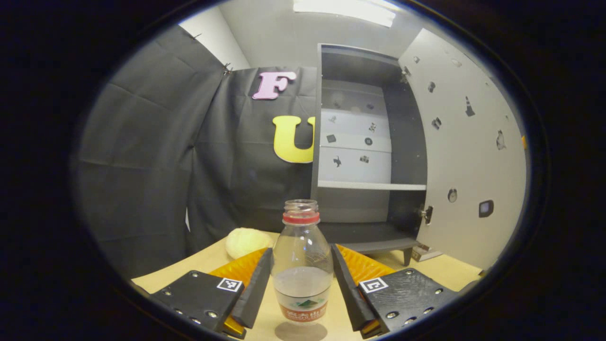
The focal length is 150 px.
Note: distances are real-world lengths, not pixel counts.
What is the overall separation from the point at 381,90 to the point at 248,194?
1.075m

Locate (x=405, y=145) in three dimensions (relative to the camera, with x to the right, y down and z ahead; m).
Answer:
(0.442, -0.129, 0.532)

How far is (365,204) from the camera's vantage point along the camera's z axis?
2.160 ft

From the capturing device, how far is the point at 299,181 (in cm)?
82.0

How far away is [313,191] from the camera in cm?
37.5

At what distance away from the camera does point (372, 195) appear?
25.90 inches

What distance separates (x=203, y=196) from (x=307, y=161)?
71.4cm

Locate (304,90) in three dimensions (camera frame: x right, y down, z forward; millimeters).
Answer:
(14, -670, 954)

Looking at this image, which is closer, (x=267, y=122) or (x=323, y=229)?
(x=323, y=229)

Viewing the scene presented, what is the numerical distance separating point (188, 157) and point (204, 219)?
480 millimetres

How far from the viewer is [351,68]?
1.845 feet

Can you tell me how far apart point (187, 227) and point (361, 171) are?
1.125 meters

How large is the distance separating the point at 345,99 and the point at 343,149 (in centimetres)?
33.1

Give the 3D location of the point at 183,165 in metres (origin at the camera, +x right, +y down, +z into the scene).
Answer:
(-0.736, -0.046, 0.728)

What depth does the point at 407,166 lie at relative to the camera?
1.705 ft

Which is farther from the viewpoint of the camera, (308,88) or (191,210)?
(308,88)

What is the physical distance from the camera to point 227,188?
840mm

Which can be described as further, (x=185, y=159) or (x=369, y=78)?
(x=185, y=159)

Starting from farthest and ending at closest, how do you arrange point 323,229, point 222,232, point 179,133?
point 222,232 → point 179,133 → point 323,229

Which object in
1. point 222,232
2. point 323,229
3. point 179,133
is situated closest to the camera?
point 323,229

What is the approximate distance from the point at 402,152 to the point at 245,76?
1287 mm

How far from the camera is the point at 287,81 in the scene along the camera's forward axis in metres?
0.963

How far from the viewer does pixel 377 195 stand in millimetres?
656
